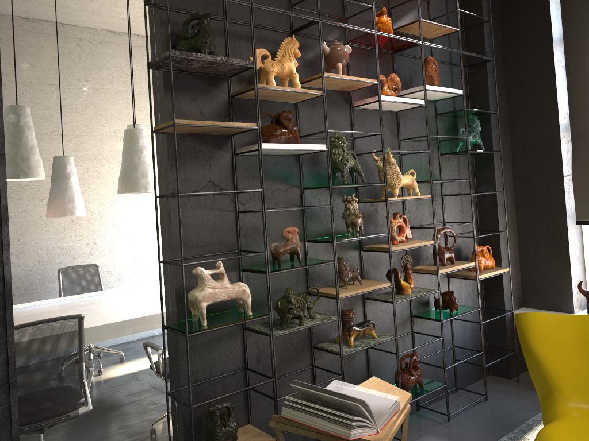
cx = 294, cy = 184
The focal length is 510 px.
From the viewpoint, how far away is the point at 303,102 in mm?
3311

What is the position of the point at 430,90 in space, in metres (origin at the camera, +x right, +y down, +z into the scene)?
(1.00, -0.68, 3.73)

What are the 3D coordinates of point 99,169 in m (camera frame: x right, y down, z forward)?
(-0.97, -0.07, 2.53)

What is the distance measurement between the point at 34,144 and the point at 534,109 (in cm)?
389

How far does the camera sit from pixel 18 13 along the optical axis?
235 cm

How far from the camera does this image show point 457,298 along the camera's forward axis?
424cm

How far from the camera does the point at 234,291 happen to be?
2.66 metres

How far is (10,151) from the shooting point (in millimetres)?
2290

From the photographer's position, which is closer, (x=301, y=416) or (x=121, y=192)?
(x=301, y=416)

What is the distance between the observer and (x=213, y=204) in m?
2.85

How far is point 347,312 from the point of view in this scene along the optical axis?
10.4ft

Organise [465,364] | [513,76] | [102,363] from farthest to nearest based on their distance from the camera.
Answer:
[513,76] → [465,364] → [102,363]

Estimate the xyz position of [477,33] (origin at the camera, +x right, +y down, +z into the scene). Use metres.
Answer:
(1.61, -1.32, 4.47)

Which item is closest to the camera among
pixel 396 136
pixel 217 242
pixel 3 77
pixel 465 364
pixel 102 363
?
pixel 3 77

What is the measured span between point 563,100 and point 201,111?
10.5ft

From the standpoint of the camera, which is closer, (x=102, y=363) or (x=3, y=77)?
(x=3, y=77)

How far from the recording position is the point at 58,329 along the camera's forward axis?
7.77 feet

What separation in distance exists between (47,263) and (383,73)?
262 cm

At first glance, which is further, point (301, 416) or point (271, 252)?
point (271, 252)

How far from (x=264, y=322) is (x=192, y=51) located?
1587 mm

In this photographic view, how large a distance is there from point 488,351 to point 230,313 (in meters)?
2.75

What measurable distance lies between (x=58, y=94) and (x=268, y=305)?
1491mm

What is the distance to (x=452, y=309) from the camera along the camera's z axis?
12.6 feet
